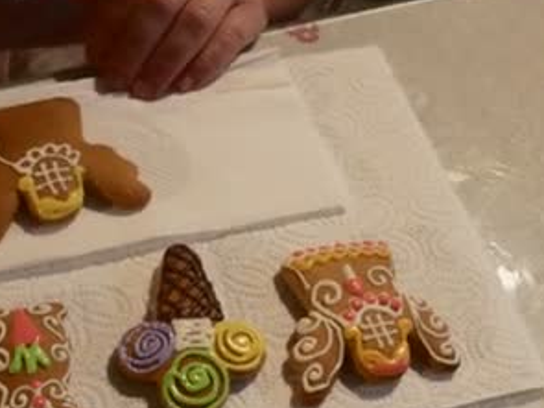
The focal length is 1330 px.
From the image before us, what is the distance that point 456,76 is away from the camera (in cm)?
102

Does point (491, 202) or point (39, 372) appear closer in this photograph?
point (39, 372)

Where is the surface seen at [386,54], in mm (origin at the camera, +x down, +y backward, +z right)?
(-114, -1027, 87)

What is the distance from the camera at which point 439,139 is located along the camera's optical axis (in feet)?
3.18

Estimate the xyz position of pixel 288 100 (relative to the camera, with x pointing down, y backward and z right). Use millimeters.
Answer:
(-75, -969, 12)

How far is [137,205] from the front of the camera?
2.92ft

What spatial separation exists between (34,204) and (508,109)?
359mm

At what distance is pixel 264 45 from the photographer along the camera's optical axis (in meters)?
1.02

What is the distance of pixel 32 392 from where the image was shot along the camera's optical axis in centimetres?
78

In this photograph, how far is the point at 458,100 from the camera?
998 mm

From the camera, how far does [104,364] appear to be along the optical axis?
0.82m

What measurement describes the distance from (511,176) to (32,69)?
0.39 meters

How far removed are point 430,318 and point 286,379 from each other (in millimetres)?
98

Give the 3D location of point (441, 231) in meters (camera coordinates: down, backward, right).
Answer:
(0.02, -0.90, 0.11)

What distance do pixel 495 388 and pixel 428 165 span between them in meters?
0.18

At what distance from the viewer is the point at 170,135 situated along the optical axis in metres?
0.94

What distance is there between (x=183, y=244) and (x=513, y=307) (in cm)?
22

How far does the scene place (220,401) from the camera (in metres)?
0.80

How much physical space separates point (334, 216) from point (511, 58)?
22 centimetres

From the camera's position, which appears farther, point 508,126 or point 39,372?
point 508,126
